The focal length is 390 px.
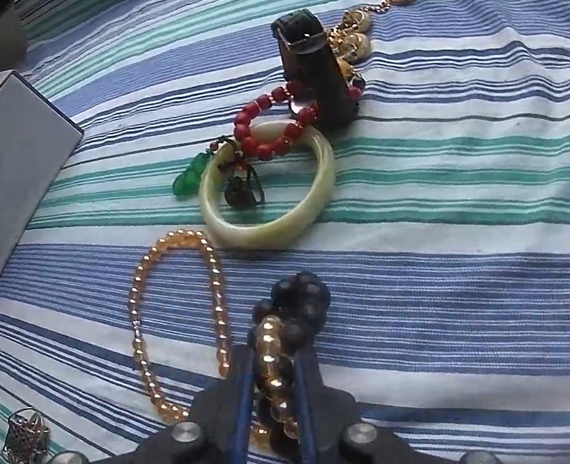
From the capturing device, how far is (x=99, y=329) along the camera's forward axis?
0.718 feet

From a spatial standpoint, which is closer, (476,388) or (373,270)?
(476,388)

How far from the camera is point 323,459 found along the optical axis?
0.070 m

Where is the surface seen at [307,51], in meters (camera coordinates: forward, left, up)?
(0.169, -0.011, 0.084)

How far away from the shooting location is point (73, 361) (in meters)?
0.217

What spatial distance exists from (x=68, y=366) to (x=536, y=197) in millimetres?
287

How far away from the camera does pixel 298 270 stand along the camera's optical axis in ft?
0.612

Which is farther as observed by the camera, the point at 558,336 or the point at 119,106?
the point at 119,106

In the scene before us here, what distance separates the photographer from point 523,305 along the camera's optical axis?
13.9 cm

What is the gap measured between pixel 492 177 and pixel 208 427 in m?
0.164

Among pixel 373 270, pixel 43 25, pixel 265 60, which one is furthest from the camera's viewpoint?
pixel 43 25

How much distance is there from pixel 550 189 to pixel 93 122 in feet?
1.218

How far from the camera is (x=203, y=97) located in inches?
10.99

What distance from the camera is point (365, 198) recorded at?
0.190 m

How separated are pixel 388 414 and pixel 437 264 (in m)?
0.068

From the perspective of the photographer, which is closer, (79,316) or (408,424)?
(408,424)

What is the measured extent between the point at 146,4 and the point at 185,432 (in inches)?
20.92

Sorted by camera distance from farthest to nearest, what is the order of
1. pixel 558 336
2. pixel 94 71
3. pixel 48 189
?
1. pixel 94 71
2. pixel 48 189
3. pixel 558 336

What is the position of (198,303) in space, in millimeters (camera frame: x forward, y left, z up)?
(200, 46, -37)

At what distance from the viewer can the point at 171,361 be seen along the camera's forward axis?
0.190 metres

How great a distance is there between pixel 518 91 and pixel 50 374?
34.5 cm

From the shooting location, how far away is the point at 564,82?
0.170 meters

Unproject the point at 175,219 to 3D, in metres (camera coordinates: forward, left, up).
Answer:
(0.233, 0.067, 0.008)
